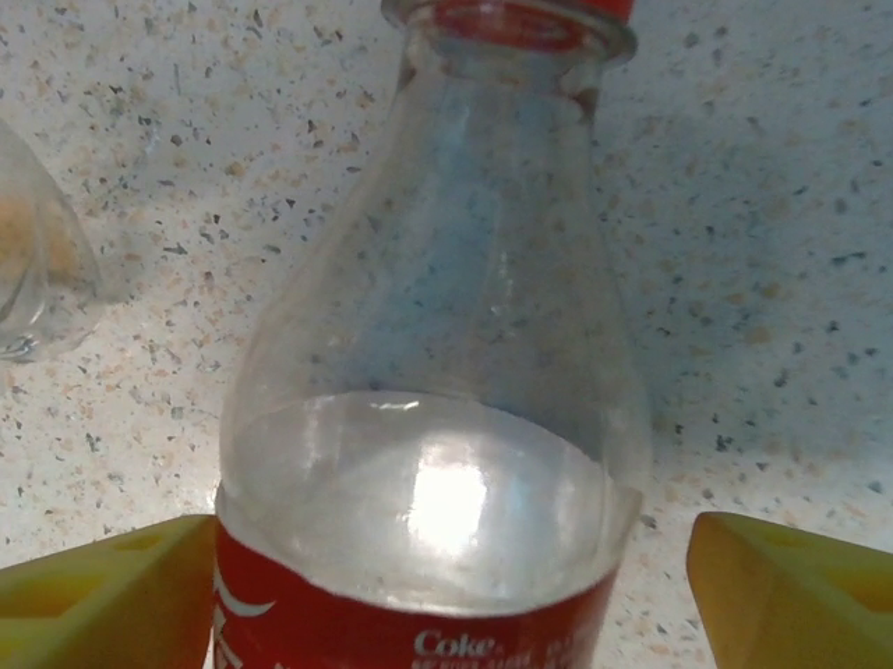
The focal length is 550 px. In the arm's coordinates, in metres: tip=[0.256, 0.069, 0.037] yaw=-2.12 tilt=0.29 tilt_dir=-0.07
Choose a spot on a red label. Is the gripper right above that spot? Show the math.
Red label: at (276, 620)
Going straight down, the gripper lands at: (472, 474)
Offset right in the image ~ -0.016 m
Offset up in the image ~ 0.008 m (measured parallel to the ground, though from here the point appears below the landing spot)
Image right, in the arm's axes = (cos(yaw), sin(yaw)) = (cos(-2.12), sin(-2.12)) = (-0.522, -0.853)
Image up, in the arm's axes = (-sin(yaw), cos(yaw)) = (0.853, -0.522)
Move = offset right * image right + offset up * image up = -0.016 * (-0.522, -0.853) + 0.008 * (0.853, -0.522) = (0.015, 0.009) m
New position = tip + move = (0.256, 0.069) + (0.015, 0.009) = (0.271, 0.078) m
Length of the move = sqrt(0.015**2 + 0.009**2) = 0.017 m
Lined up (within 0.02 m)? 0.017 < 0.02, so yes
